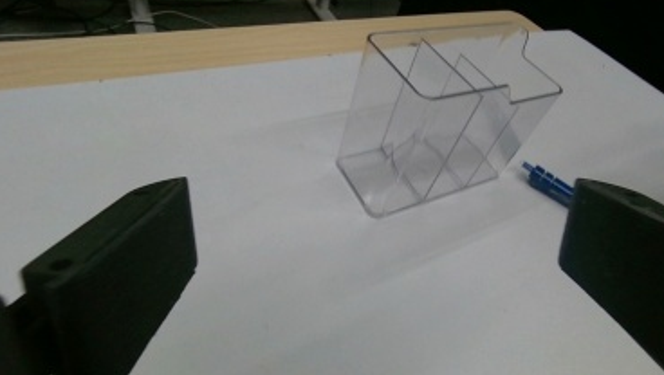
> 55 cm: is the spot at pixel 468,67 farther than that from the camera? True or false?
false
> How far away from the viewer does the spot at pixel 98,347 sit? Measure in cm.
around 6.3 cm
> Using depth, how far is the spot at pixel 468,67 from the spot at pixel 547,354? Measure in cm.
around 18.8 cm
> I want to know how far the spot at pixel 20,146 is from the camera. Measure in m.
around 0.259 m
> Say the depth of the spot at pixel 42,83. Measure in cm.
around 32.6 cm
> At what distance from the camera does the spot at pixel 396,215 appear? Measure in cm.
around 27.1 cm
